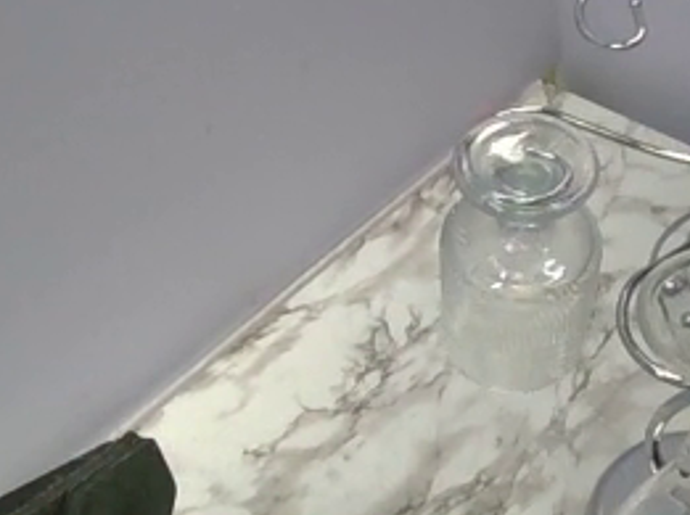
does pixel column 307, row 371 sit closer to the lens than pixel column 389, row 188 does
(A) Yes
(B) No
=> A
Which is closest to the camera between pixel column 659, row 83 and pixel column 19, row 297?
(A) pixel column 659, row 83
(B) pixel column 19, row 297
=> B
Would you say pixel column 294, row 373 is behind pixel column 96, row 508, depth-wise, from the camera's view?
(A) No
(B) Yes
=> B
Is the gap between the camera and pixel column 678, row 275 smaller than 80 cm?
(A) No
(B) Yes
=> B
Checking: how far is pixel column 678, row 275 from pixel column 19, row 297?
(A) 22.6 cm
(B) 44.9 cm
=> B
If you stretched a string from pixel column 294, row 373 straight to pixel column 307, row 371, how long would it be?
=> 1.0 cm.
